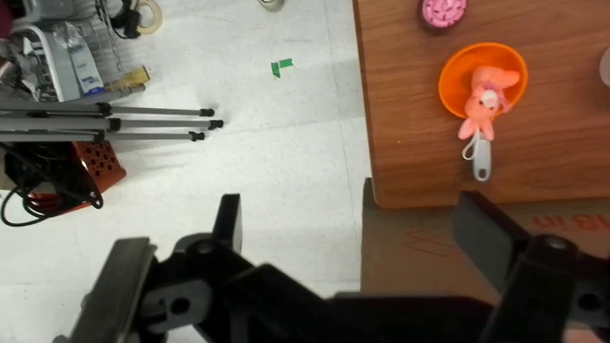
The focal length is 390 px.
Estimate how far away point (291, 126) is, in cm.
134.1
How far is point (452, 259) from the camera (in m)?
0.46
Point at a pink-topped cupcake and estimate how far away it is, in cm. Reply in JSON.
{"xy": [442, 5], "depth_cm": 41.9}
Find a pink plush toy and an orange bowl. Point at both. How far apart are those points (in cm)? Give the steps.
Pink plush toy: pixel (492, 79), depth ≈ 43.6 cm
Orange bowl: pixel (487, 53), depth ≈ 44.7 cm
Gap in the image plane ≈ 3.1 cm
Depth gap = 44.7 - 43.6 = 1.1 cm
Straight-line distance = sqrt(gap in the image plane^2 + depth gap^2) = sqrt(3.1^2 + 1.1^2) = 3.3 cm
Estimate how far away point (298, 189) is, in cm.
140.5
